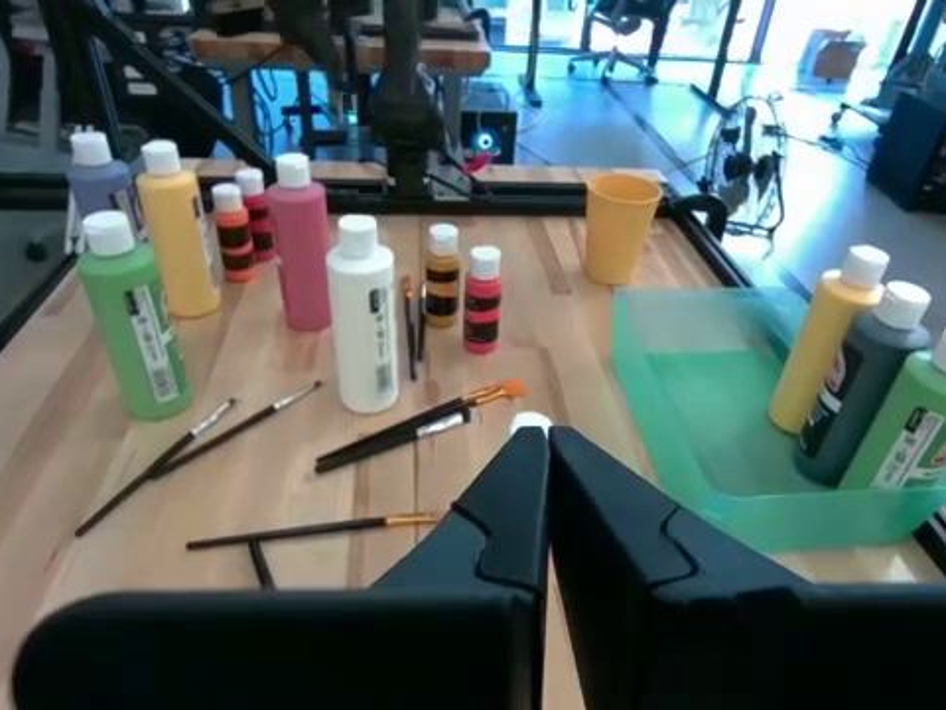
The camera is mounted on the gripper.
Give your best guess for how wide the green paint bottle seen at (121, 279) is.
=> It's about 0.047 m across.
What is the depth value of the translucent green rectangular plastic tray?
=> The translucent green rectangular plastic tray sits about 0.620 m away.
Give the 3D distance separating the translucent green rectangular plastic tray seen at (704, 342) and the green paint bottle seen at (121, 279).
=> About 0.498 m apart.
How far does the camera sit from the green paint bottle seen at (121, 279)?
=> It's about 0.431 m away.
